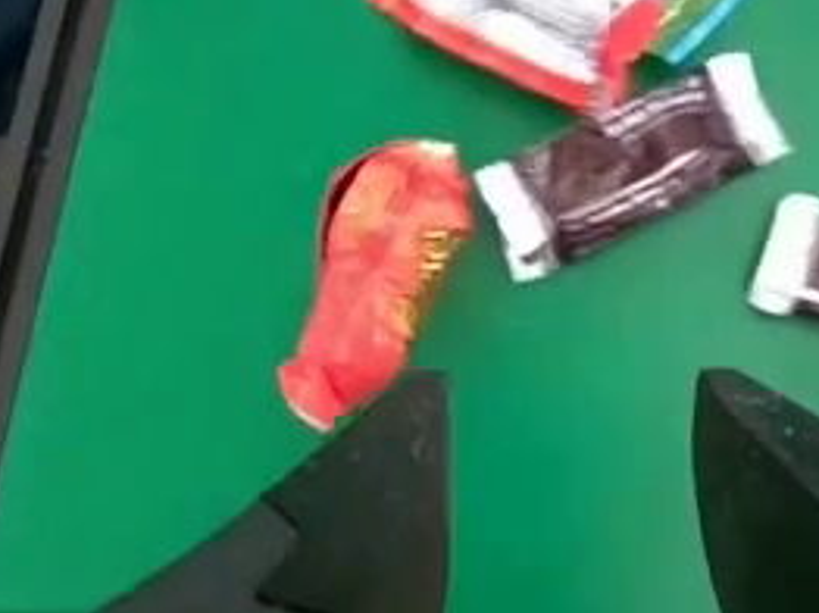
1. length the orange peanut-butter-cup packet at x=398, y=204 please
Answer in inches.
Best guess, 3 in.
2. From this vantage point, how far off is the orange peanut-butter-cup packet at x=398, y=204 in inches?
That's 10 in.
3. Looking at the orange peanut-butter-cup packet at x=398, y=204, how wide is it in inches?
About 1 in, judging by the image.
